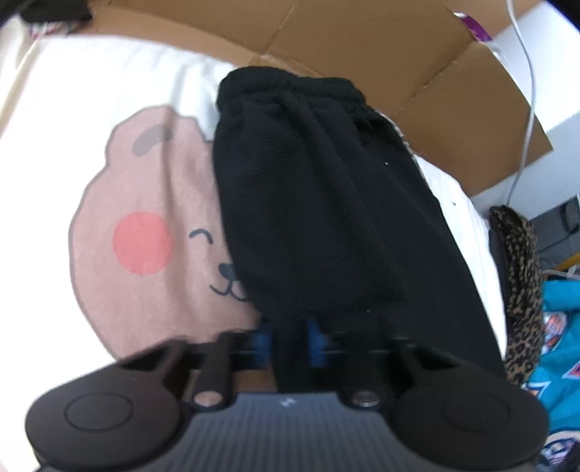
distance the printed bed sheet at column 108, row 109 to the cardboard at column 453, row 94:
0.42 metres
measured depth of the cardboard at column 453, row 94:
0.29 metres
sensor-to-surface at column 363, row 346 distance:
0.09 metres
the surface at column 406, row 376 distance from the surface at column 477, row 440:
0.03 metres
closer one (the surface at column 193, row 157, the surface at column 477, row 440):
the surface at column 477, row 440
